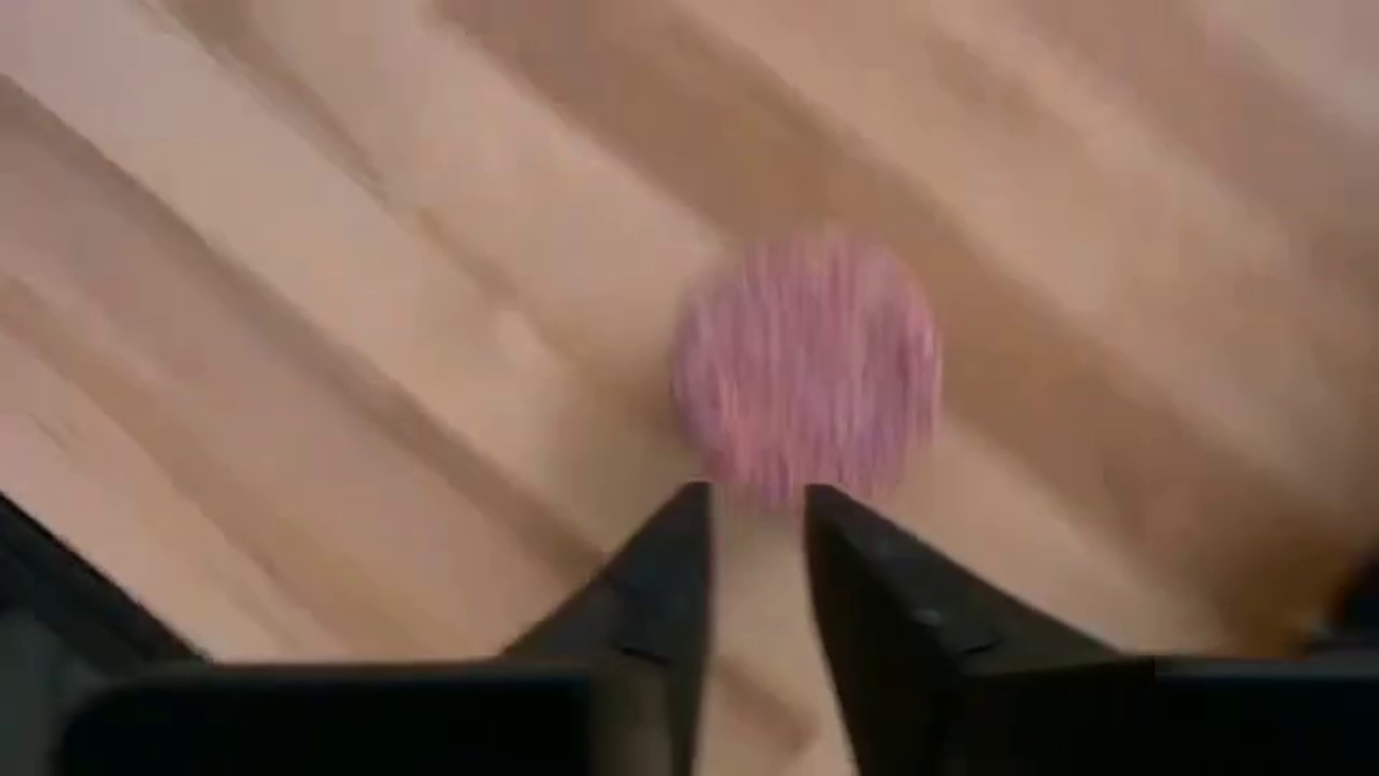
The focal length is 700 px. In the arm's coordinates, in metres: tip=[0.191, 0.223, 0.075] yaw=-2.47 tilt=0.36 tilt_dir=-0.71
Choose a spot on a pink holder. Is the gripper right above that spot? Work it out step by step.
Pink holder: at (804, 371)
Spot straight below the gripper: (767, 476)
Offset right in the picture ≈ 0.007 m
Offset up in the picture ≈ 0.022 m
Picture right, in the arm's axes = (cos(yaw), sin(yaw)) = (cos(-2.47), sin(-2.47)) = (-0.783, -0.622)
Picture up, in the arm's axes = (-sin(yaw), cos(yaw)) = (0.622, -0.783)
Move = offset right × picture right + offset up × picture up = 0.007 × (-0.783, -0.622) + 0.022 × (0.622, -0.783) = (0.008, -0.022) m
Goal = tip + move = (0.191, 0.223) + (0.008, -0.022) = (0.199, 0.201) m
Distance to move = √(0.008² + (-0.022)²) = 0.023 m
Lined up (within 0.02 m)? 0.023 ≥ 0.02, so no
